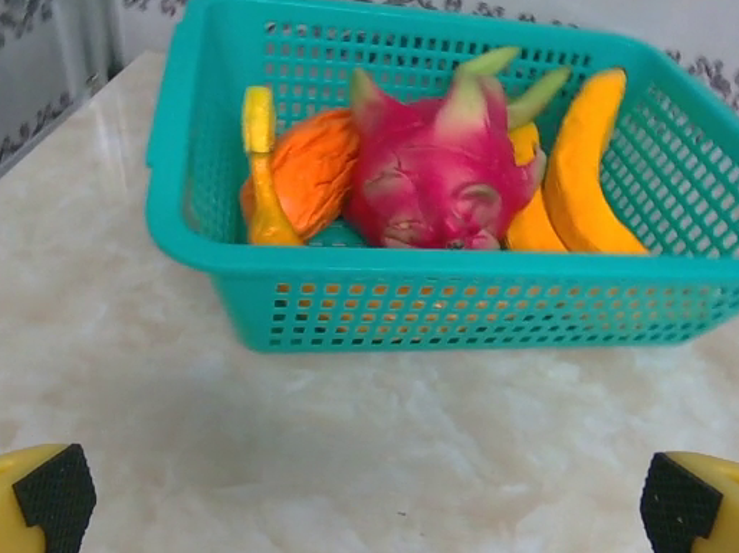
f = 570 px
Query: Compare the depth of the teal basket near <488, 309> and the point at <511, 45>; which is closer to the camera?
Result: teal basket near <488, 309>
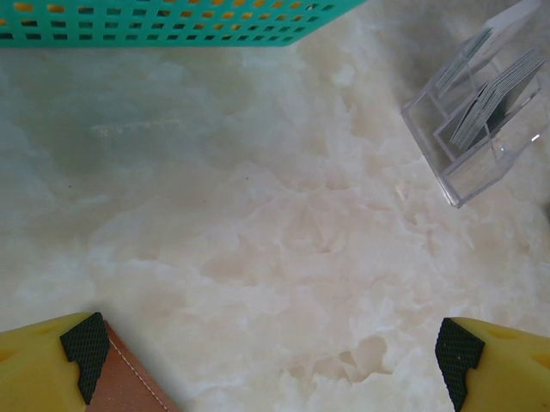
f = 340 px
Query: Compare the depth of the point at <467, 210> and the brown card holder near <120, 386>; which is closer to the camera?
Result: brown card holder near <120, 386>
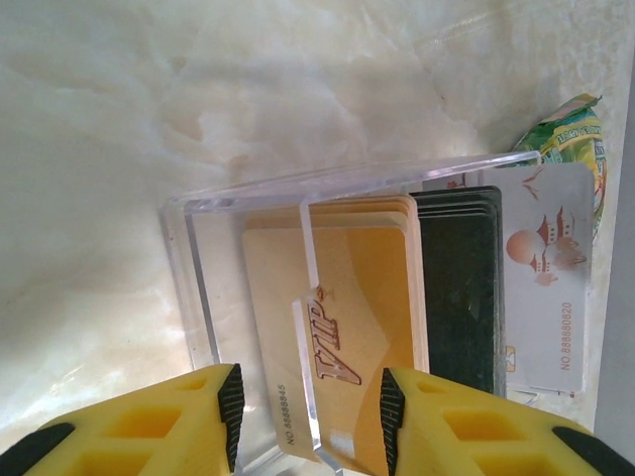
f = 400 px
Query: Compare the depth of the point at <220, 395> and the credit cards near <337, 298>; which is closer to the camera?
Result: point at <220, 395>
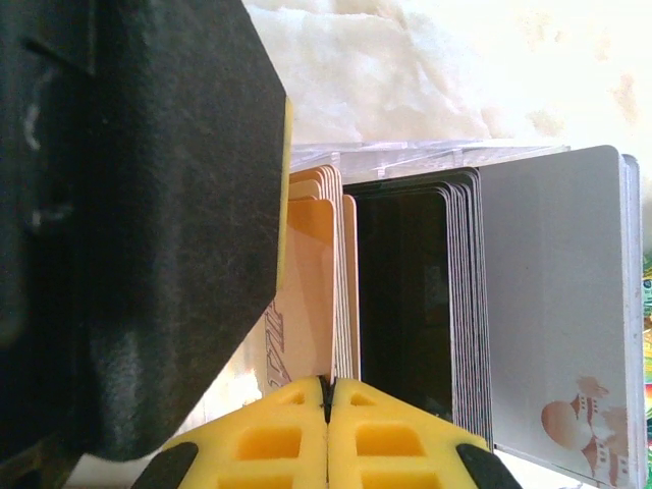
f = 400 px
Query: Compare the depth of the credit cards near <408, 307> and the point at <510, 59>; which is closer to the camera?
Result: credit cards near <408, 307>
